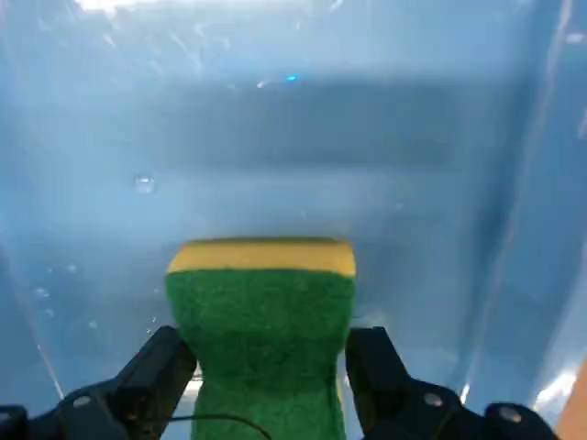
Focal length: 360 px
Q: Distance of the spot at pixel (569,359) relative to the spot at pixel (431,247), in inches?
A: That's roughly 2.4 in.
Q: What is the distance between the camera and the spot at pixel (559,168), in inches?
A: Looks like 4.6 in.
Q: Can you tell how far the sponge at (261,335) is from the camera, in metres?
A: Depth: 0.125 m.
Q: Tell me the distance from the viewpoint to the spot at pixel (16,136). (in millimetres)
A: The spot at pixel (16,136) sits about 129 mm away.
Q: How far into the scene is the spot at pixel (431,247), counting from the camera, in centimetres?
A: Approximately 14.6 cm.
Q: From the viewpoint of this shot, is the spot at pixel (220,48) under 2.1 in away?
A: Nope.
